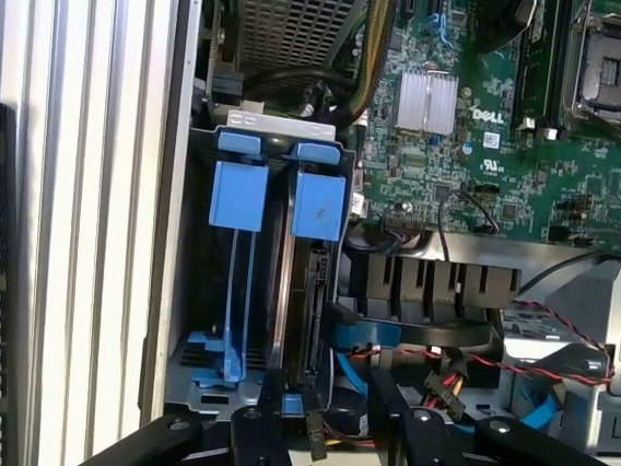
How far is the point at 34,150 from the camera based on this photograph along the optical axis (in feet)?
1.003

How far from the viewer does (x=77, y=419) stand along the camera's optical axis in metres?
0.316

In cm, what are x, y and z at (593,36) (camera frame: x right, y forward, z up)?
(22.6, 35.5, 15.7)

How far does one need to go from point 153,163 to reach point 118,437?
21.2 centimetres

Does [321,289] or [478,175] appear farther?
[478,175]

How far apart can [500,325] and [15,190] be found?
1.105 ft

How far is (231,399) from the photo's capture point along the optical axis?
190 mm

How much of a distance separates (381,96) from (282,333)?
21.2cm

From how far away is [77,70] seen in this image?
1.019 feet

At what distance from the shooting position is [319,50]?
23.0 centimetres

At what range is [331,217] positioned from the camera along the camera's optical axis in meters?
0.182

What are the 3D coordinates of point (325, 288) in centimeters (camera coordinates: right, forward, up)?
(0.6, 19.0, -2.4)

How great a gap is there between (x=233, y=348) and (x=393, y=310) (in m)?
0.101

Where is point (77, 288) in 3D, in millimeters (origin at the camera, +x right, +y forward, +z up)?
(-175, 314, -41)

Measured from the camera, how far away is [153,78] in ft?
1.050

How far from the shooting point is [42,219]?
0.308 meters

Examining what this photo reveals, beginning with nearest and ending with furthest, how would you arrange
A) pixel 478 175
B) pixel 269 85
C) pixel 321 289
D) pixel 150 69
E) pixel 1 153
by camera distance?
pixel 321 289 < pixel 269 85 < pixel 1 153 < pixel 150 69 < pixel 478 175

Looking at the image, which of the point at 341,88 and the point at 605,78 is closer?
the point at 341,88

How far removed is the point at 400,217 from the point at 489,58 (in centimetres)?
14.3

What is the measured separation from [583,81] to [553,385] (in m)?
0.256

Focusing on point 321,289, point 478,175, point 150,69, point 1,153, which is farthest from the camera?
point 478,175

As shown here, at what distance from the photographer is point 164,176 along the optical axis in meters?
0.157
